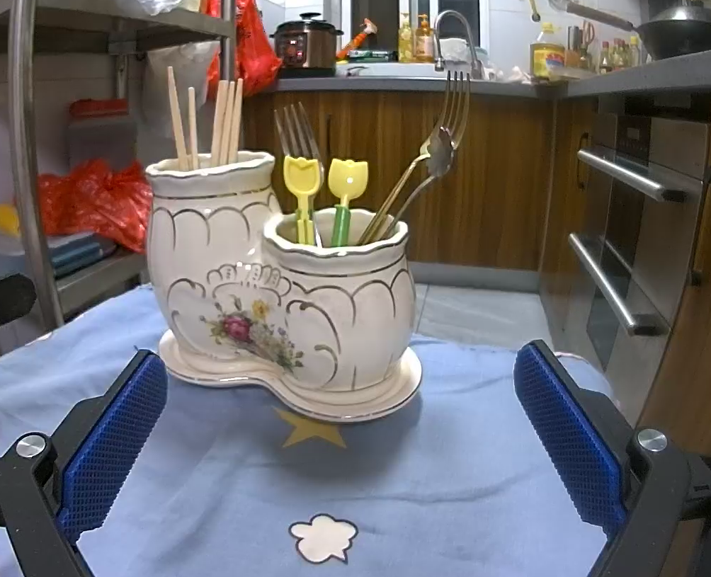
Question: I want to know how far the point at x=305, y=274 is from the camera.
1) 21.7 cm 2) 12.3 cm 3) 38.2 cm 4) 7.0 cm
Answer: 1)

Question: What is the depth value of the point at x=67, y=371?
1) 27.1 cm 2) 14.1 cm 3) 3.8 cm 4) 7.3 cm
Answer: 1)

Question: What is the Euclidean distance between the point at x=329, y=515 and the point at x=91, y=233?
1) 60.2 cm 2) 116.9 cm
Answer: 1)

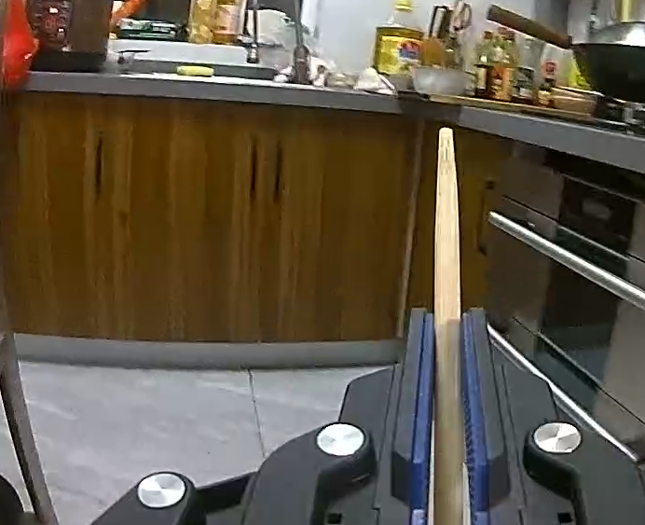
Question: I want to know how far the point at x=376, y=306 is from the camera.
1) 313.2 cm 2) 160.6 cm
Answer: 2)

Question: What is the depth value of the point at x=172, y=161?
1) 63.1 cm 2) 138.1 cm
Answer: 2)

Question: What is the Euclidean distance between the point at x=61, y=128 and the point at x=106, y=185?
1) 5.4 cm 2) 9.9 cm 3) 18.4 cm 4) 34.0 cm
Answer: 3)

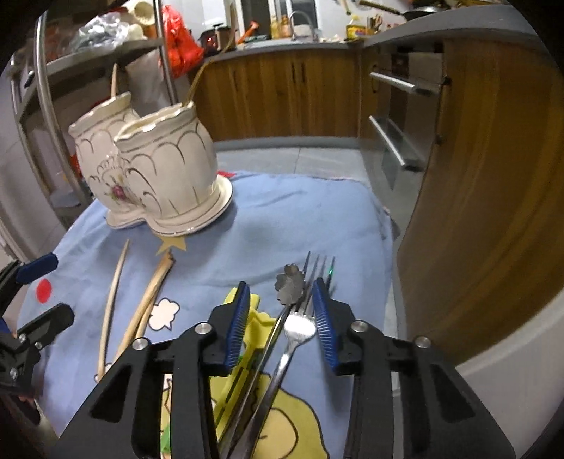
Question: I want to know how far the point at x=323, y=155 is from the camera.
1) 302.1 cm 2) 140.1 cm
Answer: 2)

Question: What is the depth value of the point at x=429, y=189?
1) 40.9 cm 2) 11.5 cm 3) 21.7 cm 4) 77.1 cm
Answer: 1)

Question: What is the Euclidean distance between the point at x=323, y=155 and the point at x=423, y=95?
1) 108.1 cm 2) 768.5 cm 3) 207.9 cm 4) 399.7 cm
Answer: 1)

